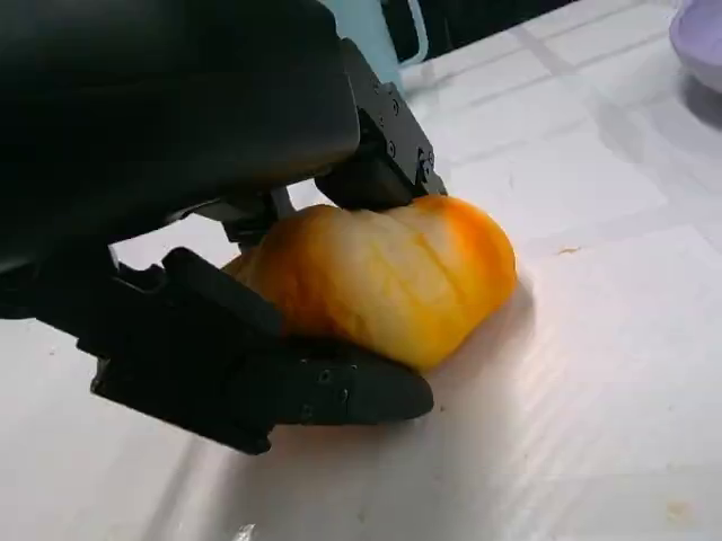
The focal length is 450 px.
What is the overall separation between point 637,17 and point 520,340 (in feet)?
0.96

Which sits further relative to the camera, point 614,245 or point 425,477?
point 614,245

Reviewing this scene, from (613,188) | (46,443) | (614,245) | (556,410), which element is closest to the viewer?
(556,410)

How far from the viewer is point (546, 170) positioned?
212 mm

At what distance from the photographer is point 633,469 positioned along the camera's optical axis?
0.10 m

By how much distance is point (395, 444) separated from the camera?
13.6 cm

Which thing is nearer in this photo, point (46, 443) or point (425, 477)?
point (425, 477)

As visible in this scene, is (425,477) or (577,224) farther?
(577,224)

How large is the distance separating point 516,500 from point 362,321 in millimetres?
59

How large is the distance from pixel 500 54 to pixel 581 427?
344 mm

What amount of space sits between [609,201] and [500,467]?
11.9cm

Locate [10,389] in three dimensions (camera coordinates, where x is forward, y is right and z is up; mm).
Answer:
(274, -222, -74)

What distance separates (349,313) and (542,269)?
8.6 cm

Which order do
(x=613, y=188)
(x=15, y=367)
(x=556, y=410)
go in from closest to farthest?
(x=556, y=410)
(x=613, y=188)
(x=15, y=367)

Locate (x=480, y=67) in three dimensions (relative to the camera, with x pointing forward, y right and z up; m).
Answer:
(0.368, 0.094, 0.172)

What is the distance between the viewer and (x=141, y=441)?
0.609 feet

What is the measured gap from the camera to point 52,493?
0.600 feet

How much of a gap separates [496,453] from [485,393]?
0.02 m

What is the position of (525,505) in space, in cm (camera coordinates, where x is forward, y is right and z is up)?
(10.8, 3.9, -5.8)

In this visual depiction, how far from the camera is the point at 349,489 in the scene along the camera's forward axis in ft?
0.43

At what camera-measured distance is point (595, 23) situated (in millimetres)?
333

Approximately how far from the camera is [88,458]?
0.627 ft

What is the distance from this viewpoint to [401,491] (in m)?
0.12
